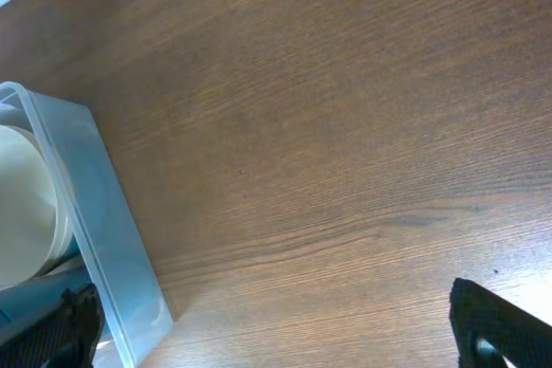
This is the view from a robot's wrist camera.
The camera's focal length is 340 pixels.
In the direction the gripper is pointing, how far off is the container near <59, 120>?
Around 277 millimeters forward.
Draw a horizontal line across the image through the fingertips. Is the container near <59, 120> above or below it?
The container near <59, 120> appears above the fingertips in the image.
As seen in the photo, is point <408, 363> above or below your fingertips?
In the photo, point <408, 363> is below the fingertips.
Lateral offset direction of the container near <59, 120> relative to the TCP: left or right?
Left!
